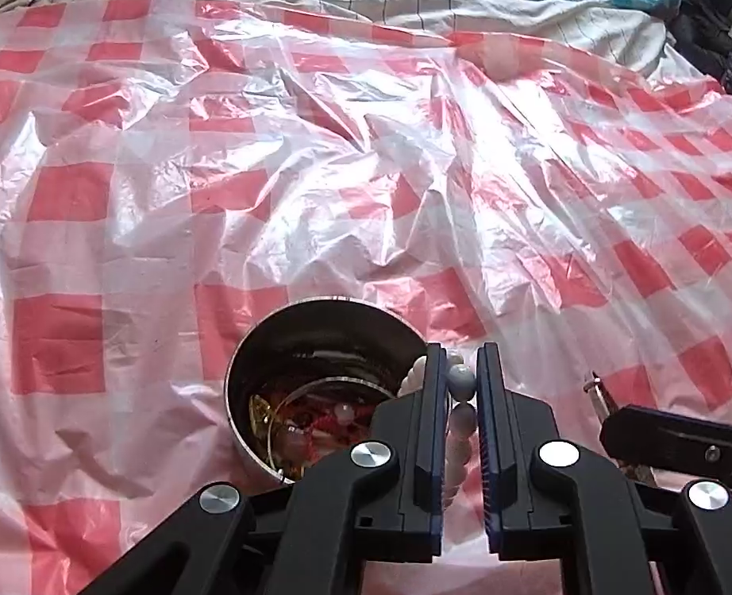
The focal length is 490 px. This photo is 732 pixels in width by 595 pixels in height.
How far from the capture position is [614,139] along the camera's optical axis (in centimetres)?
53.8

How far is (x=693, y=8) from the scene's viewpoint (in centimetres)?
87.1

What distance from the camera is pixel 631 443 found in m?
0.141

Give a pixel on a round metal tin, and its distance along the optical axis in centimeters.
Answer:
(267,353), 22.4 centimeters

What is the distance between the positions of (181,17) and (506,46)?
1.357 feet

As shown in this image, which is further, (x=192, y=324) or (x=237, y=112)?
(x=237, y=112)

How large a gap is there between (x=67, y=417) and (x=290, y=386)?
0.377 feet

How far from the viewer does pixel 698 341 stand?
0.316 metres

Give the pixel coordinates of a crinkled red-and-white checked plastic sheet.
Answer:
(377, 162)

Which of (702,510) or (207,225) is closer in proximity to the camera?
(702,510)

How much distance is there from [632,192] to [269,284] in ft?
1.217

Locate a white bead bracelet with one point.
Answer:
(459, 381)

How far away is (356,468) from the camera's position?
8.1 centimetres

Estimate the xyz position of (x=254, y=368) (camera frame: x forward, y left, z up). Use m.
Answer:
(0.219, 0.051, -0.033)

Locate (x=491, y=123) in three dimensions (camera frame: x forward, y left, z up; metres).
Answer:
(0.466, -0.125, 0.177)

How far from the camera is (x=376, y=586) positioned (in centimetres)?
18.2

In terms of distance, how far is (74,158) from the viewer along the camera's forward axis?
0.922ft

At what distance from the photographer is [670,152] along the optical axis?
542 mm

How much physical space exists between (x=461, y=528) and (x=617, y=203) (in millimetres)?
347

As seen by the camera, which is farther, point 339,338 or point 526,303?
point 526,303
